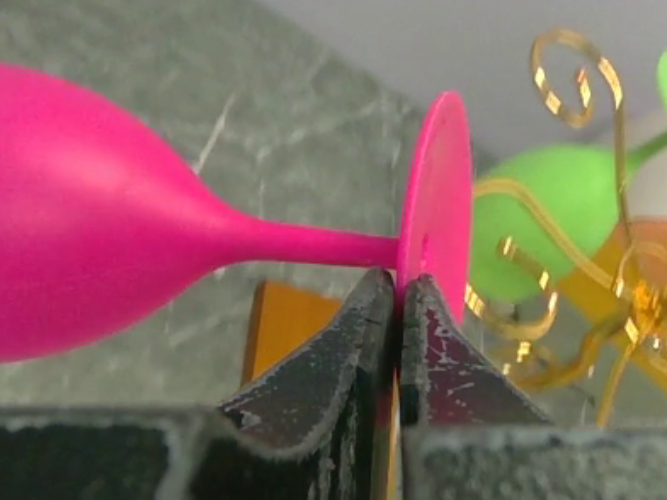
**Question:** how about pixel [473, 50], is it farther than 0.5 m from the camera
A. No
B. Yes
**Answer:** B.

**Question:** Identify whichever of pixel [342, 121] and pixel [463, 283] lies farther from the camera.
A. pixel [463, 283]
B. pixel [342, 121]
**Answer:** B.

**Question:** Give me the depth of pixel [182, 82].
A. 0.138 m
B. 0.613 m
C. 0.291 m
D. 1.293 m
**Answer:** B.

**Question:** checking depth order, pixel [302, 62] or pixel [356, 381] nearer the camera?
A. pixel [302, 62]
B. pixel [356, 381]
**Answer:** B.

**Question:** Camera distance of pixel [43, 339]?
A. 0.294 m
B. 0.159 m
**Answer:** B.

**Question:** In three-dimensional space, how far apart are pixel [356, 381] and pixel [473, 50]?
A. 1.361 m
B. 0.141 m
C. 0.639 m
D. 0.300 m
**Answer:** C.

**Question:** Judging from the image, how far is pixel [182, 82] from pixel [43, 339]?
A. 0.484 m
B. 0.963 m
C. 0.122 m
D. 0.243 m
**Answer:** A.

